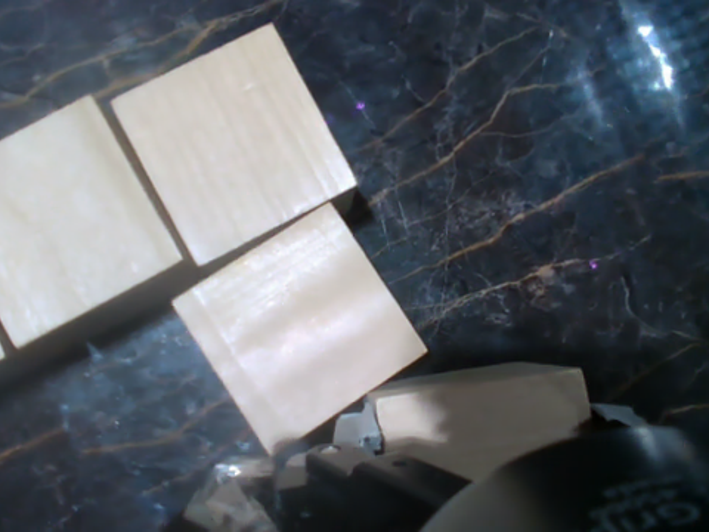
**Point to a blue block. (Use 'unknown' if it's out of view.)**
unknown

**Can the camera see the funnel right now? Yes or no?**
No.

